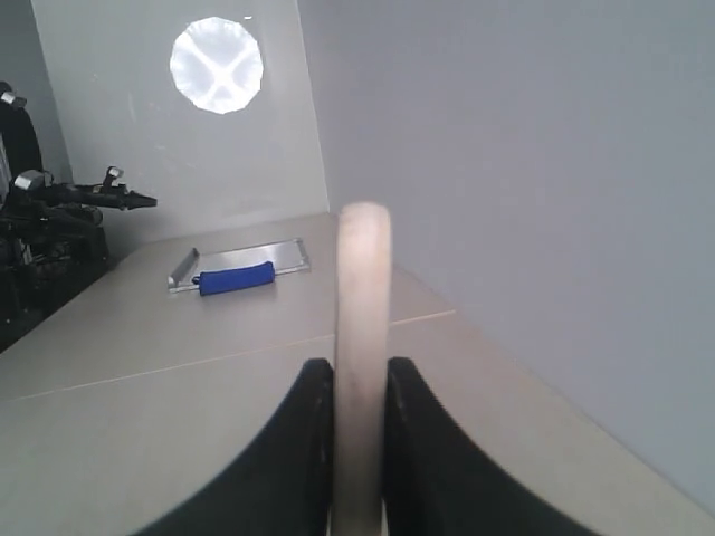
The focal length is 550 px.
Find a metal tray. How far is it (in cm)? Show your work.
Position in the image: (288, 257)
Edges: (172, 272), (304, 250)
Size in pixels = √((304 − 172)² + (272 − 250)²) = 134 px
Real size ≈ 32.6 cm
Distance = focal length × real size / size in pixels = 550 × 32.6 / 134 = 133.8 cm
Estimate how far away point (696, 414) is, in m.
0.347
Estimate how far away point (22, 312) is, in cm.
105.4
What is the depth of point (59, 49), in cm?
188.9
